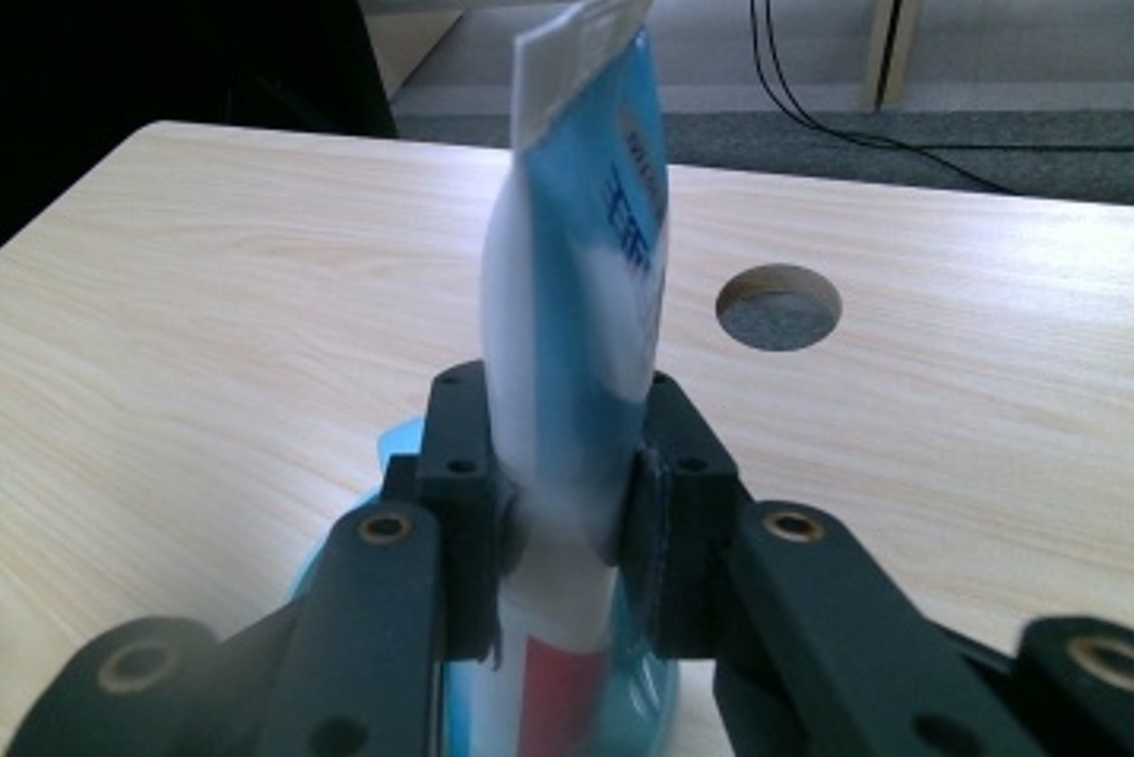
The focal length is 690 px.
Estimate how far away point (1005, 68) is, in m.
1.23
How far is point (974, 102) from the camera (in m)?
1.21
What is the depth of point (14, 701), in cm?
27.8
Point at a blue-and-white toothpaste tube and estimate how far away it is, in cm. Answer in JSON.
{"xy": [574, 254], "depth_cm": 6.7}
